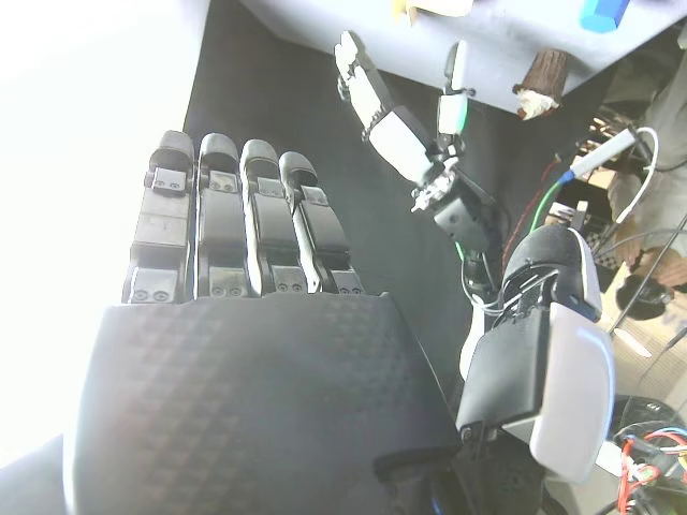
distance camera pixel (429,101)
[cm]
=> 69.2 cm
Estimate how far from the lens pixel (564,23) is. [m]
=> 0.343 m
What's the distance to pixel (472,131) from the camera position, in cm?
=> 72.1 cm
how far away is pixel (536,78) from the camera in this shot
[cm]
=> 41.7 cm
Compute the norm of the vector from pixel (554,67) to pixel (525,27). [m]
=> 0.067 m
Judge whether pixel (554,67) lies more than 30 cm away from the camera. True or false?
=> True
